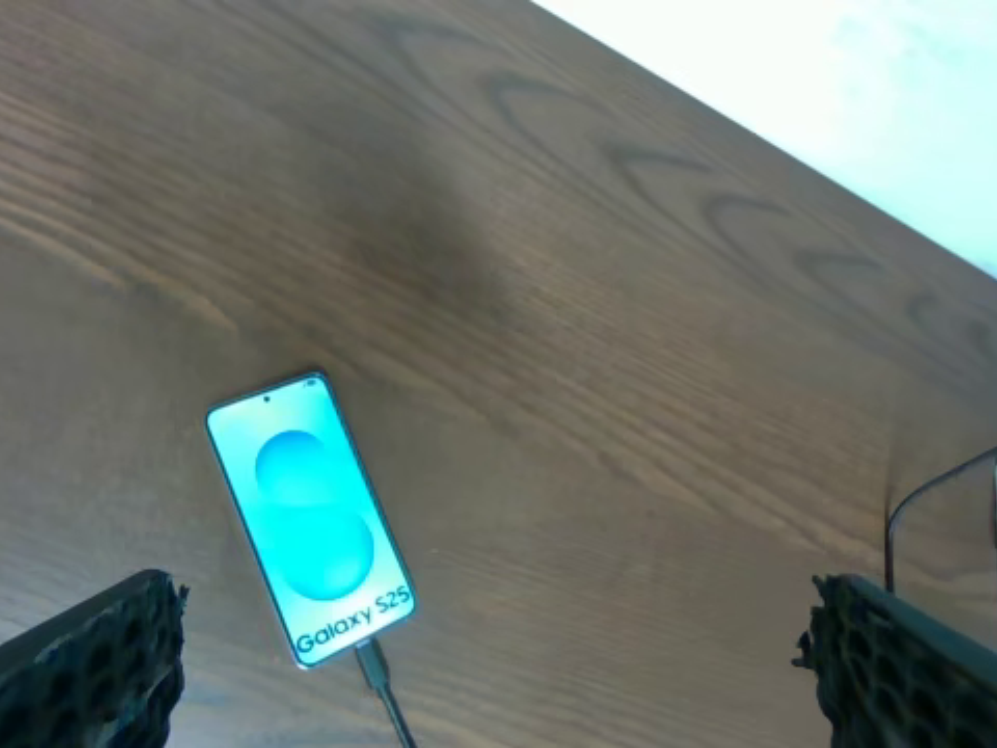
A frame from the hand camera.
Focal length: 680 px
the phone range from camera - 36.4 centimeters
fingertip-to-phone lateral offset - 10.3 centimeters to the left
